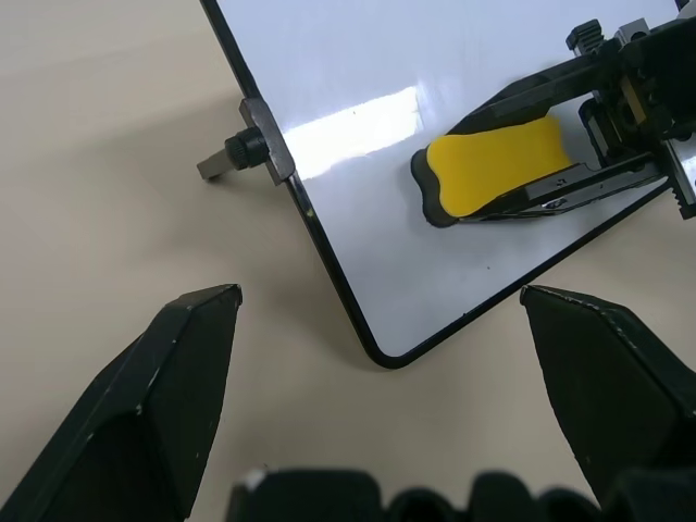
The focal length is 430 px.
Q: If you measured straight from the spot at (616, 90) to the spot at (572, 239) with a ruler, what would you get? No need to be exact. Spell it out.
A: seven centimetres
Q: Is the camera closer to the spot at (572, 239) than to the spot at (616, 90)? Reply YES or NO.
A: NO
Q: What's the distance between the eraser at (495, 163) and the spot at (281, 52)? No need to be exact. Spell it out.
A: nine centimetres
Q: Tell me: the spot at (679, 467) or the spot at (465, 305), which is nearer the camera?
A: the spot at (679, 467)
